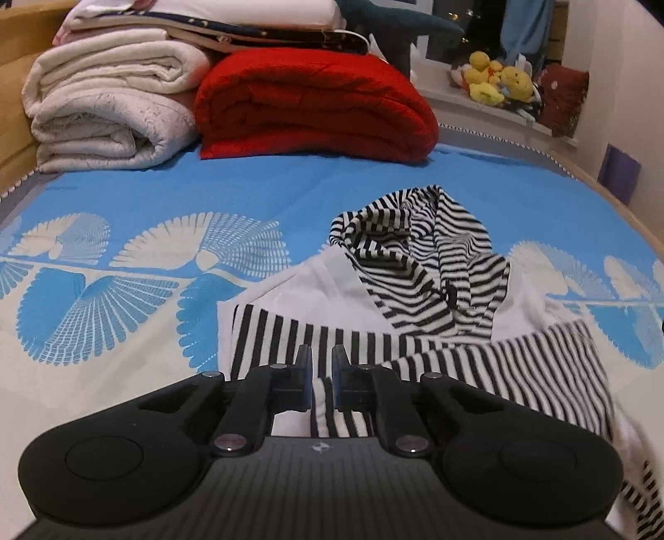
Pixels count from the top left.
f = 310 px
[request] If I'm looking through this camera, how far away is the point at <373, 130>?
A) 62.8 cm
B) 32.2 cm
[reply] A) 62.8 cm
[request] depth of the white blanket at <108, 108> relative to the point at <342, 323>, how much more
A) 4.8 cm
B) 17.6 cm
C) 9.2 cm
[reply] B) 17.6 cm
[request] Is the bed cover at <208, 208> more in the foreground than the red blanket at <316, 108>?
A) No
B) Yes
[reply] B) Yes
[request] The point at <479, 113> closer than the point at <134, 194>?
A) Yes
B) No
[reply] B) No
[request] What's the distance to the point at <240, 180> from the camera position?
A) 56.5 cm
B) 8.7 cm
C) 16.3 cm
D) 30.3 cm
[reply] A) 56.5 cm
